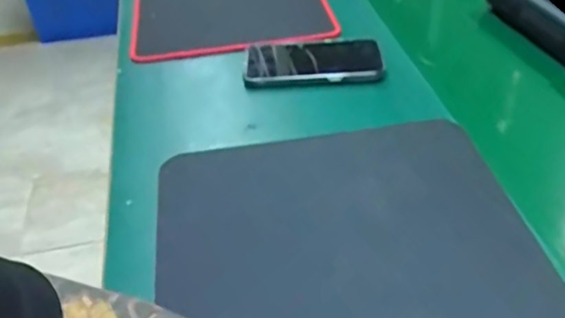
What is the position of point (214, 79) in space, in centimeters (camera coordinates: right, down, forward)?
(-8.4, -9.9, 66.8)

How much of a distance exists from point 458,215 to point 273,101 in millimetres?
278

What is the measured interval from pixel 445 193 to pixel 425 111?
0.17 metres

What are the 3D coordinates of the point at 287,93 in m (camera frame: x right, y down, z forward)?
(0.006, -0.079, 0.649)

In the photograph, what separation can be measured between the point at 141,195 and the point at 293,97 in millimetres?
233

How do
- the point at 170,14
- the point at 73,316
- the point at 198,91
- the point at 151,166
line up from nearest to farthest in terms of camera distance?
the point at 73,316 → the point at 151,166 → the point at 198,91 → the point at 170,14

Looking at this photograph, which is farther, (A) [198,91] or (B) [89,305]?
(A) [198,91]

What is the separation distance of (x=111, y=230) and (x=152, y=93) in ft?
0.71

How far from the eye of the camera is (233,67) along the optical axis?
703 mm

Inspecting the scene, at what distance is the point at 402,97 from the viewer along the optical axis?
2.112ft

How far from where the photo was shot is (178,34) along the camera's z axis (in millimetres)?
952

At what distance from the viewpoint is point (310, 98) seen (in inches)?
25.44

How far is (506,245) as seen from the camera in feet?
1.41

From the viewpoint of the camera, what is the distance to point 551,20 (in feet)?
2.16

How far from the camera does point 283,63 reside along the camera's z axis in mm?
688

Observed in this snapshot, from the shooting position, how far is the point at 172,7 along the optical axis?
0.93 metres

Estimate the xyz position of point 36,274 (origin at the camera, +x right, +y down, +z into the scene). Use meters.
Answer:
(-0.118, 0.056, 0.258)

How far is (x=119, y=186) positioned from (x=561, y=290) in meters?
0.38

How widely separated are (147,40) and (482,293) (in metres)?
0.67

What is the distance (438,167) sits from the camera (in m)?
0.51

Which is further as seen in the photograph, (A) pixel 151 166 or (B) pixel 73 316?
(A) pixel 151 166

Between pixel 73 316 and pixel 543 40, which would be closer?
pixel 73 316

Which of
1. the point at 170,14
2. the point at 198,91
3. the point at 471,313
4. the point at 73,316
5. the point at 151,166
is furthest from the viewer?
the point at 170,14
